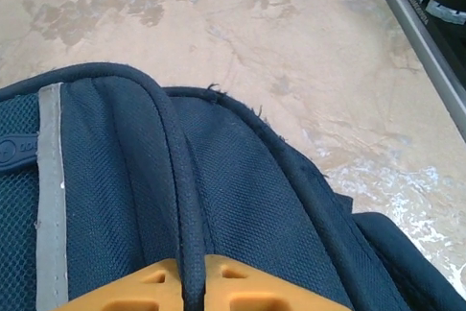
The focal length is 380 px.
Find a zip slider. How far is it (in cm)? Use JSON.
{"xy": [12, 153], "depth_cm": 13.8}
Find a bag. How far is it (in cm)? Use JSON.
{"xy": [147, 173], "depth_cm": 11.6}
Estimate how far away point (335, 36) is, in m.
0.34
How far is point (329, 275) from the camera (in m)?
0.11
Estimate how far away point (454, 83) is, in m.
0.29
